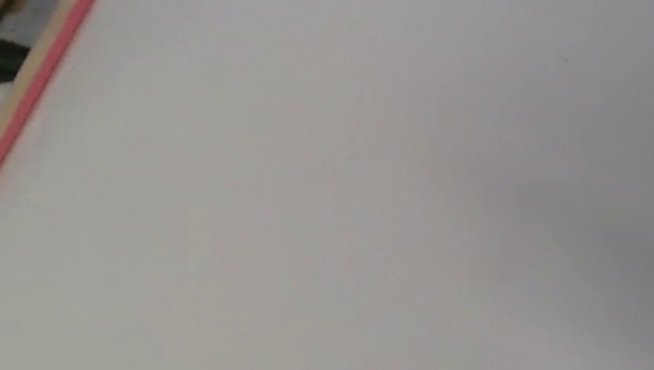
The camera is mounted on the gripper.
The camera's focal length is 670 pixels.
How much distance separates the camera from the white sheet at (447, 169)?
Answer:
About 20.7cm from the camera.
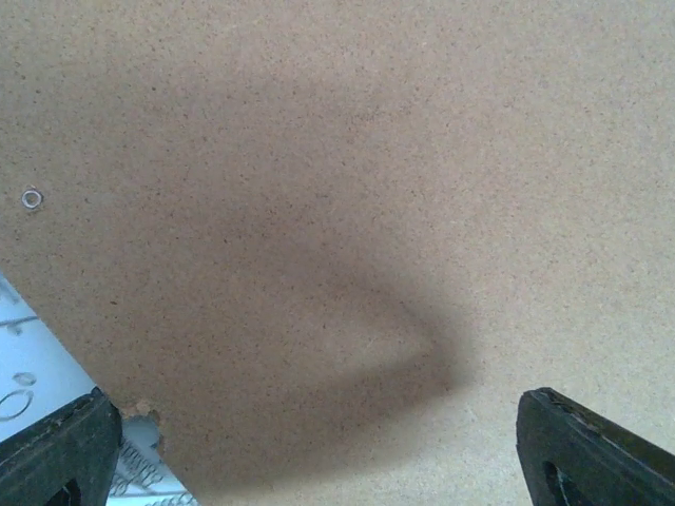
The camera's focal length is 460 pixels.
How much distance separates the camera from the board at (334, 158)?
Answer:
About 10.8cm from the camera.
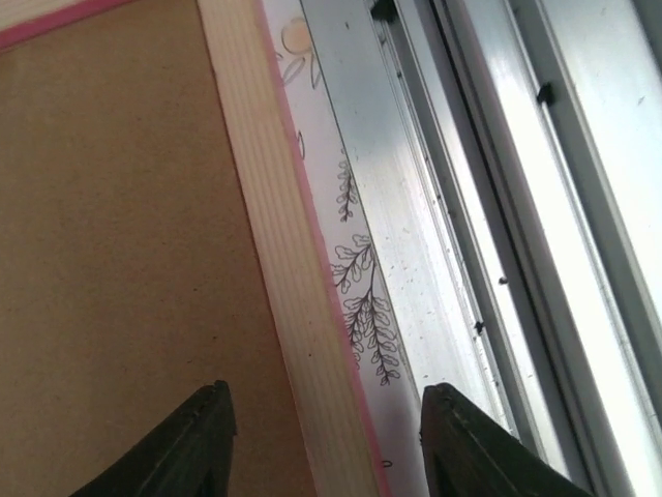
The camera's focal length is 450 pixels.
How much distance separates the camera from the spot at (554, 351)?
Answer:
About 13.0cm from the camera.
